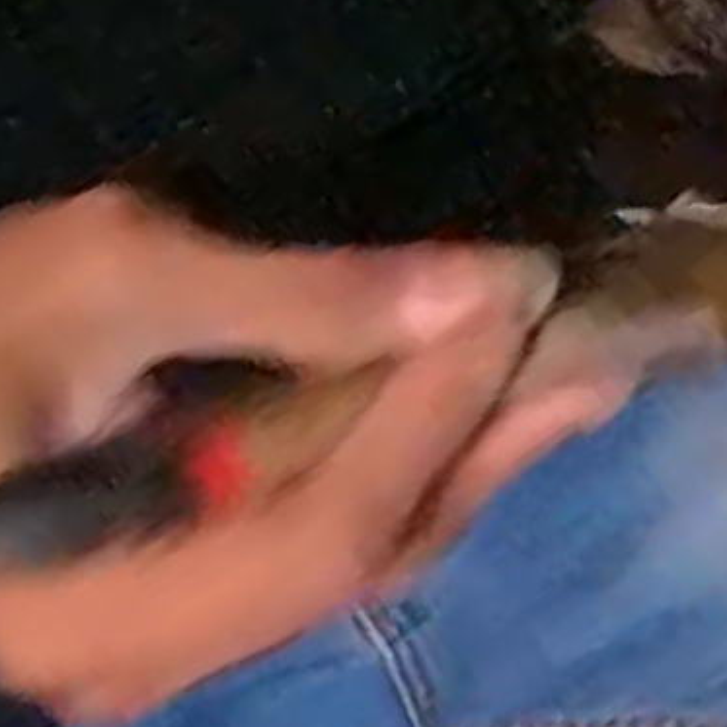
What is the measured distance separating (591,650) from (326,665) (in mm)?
101

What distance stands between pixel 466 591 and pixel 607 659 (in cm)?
6.5

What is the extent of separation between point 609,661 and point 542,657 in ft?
0.090

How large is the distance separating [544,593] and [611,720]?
5.9 cm

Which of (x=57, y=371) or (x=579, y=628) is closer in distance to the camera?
(x=57, y=371)

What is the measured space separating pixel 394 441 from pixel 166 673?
5.7cm

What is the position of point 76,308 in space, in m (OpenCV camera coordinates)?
(-0.046, -0.009, 0.231)

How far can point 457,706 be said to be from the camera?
452mm

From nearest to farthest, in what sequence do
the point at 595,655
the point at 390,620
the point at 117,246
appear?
the point at 117,246
the point at 390,620
the point at 595,655

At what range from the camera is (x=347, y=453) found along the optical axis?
0.216 m

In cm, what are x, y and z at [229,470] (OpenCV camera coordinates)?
(-2.0, 1.6, 21.0)

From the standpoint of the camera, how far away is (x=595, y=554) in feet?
1.532

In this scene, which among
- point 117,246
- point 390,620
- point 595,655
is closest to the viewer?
point 117,246

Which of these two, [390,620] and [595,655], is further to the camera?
[595,655]

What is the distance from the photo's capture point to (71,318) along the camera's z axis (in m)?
0.232

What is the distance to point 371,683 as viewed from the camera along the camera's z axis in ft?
1.418

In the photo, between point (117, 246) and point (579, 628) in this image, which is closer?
point (117, 246)

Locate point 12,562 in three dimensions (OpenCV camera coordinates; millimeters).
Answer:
(-50, 28, 207)

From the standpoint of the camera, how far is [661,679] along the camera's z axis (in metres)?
0.487

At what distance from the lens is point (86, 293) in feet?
0.757

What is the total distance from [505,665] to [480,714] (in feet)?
0.058

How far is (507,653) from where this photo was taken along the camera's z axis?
458mm

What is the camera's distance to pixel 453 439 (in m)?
0.218
